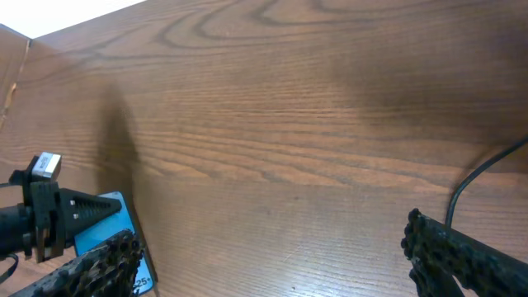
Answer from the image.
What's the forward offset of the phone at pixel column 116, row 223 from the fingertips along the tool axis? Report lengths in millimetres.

Roughly 221 mm.

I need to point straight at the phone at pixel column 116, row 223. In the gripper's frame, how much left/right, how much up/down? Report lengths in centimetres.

It's 20.4 cm left and 18.0 cm down.

